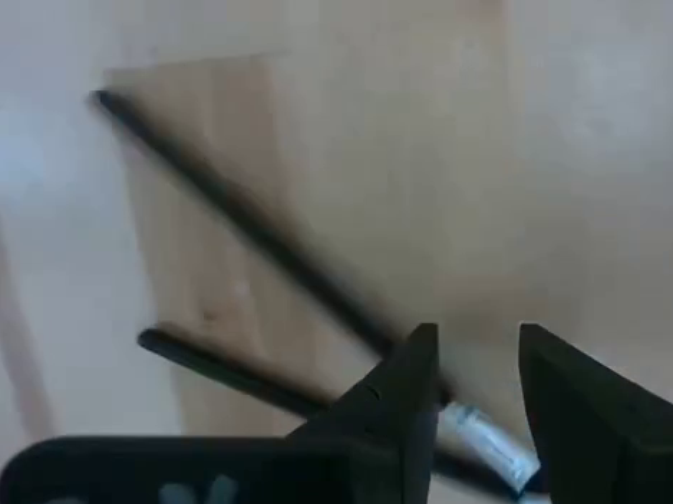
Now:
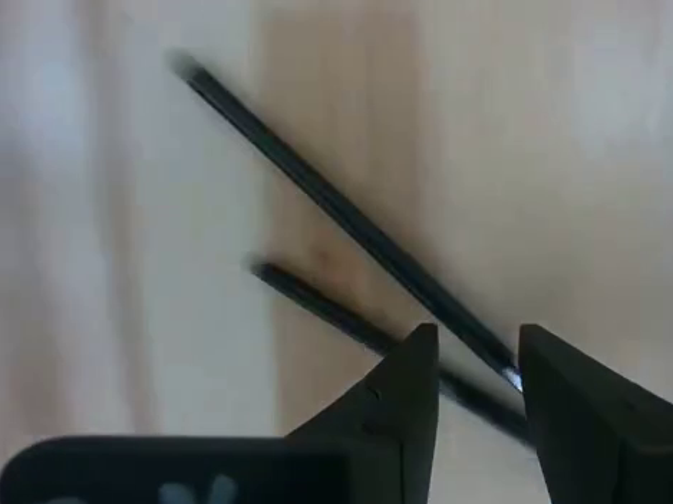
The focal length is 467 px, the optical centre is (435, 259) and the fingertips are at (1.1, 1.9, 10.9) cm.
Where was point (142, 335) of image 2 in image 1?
[44, 414]
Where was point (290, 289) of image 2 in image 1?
[181, 356]
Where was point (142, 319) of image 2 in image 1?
[41, 398]
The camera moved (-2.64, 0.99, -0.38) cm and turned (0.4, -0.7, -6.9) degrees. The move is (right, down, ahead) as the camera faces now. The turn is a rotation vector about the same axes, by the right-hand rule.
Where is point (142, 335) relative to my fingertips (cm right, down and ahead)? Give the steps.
Match in image 1: (44, 414)
Lens distortion: small
With the camera's turn undone = (44, 414) rotated by (-0.4, 0.7, 6.9) degrees = (37, 369)
Parallax in x = 37 − 142 = -105 px
Pixels from centre = 37 − 435 = -398 px
Depth = (focal length × move right − pixels from centre × move ahead) ÷ parallax = (467 × (-2.64) − (-398) × (-0.38)) ÷ (-105) = (-1232.88 − 151.24) ÷ (-105) = -1384.12 ÷ (-105) = 13.2 cm
Right of the camera = (x − centre x) × depth ÷ focal length = (142 − 435) × 13.2 ÷ 467 = -8.3 cm
Down from the camera = (y − centre y) × depth ÷ focal length = (335 − 259) × 13.2 ÷ 467 = 2.1 cm
From the fingertips = (right, down, depth) − fingertips = (-8.3, 2.1, 13.2) − (1.1, 1.9, 10.9) = (-9.4, 0.2, 2.3) cm
Would closing now pinch that exact spot? no
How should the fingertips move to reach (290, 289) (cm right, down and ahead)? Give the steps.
Match in image 1: (181, 356)
Lens distortion: small
With the camera's turn undone = (181, 356) rotated by (-0.4, 0.7, 6.9) degrees = (178, 328)
Parallax in x = 178 − 290 = -112 px
Pixels from centre = 178 − 435 = -257 px
Depth = (focal length × move right − pixels from centre × move ahead) ÷ parallax = (467 × (-2.64) − (-257) × (-0.38)) ÷ (-112) = (-1232.88 − 97.66) ÷ (-112) = -1330.54 ÷ (-112) = 11.9 cm
Right of the camera = (x − centre x) × depth ÷ focal length = (290 − 435) × 11.9 ÷ 467 = -3.7 cm
Down from the camera = (y − centre y) × depth ÷ focal length = (289 − 259) × 11.9 ÷ 467 = 0.8 cm
From the fingertips = (right, down, depth) − fingertips = (-3.7, 0.8, 11.9) − (1.1, 1.9, 10.9) = (-4.8, -1.1, 1.0) cm
Would closing now pinch that exact spot? maybe
